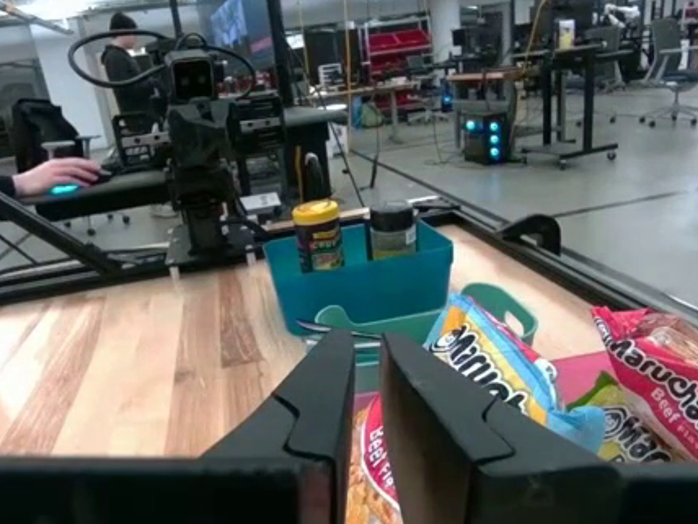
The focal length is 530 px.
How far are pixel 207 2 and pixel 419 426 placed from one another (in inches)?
57.51

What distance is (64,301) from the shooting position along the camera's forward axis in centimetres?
68.0

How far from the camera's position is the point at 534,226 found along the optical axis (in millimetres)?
677

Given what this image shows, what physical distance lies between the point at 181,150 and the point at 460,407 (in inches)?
21.05

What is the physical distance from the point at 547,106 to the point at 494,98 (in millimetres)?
477

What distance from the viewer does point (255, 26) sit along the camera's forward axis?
1100mm

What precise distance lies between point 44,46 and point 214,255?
4.66 m

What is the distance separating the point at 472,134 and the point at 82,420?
499.8 cm

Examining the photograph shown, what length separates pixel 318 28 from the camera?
4888mm

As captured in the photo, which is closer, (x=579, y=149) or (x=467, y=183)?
(x=467, y=183)

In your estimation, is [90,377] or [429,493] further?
[90,377]

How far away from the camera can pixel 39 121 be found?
3620 millimetres

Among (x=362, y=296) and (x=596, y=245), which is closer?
(x=362, y=296)

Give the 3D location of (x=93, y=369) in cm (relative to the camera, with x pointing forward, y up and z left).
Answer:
(49.8, -10.4, 24.7)

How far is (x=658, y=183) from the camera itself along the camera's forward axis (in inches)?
152.00

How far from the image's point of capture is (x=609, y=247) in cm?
292.4

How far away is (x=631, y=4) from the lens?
17.366 feet

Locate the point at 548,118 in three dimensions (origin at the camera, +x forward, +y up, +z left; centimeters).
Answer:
(492.7, 130.5, -180.9)

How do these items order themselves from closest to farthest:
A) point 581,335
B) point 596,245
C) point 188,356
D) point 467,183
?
1. point 581,335
2. point 188,356
3. point 596,245
4. point 467,183

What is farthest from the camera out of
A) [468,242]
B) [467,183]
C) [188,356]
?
[467,183]

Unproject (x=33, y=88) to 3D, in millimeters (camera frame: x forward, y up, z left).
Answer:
(4387, 1488, 2717)

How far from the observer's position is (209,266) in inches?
29.13

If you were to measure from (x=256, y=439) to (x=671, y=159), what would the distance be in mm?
5138
